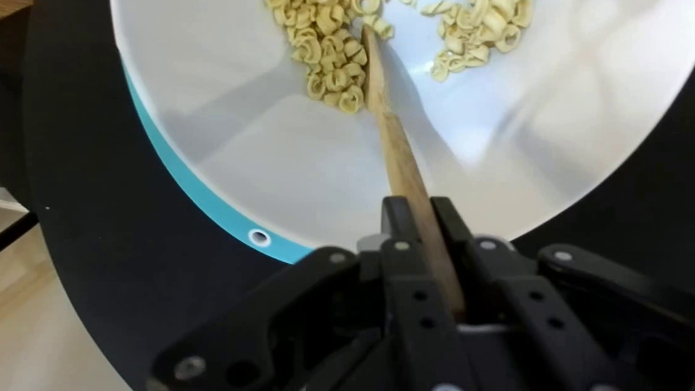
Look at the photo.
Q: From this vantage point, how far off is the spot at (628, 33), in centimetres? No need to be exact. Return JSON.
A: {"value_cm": 22}
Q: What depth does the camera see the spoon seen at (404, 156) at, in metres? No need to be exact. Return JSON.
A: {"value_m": 0.19}
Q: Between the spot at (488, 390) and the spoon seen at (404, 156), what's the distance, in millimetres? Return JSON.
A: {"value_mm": 121}
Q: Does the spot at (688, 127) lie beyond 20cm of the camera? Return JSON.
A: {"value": true}
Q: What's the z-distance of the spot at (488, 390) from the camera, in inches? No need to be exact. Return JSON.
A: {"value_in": 3}
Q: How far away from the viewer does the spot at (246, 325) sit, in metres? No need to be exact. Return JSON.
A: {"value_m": 0.10}
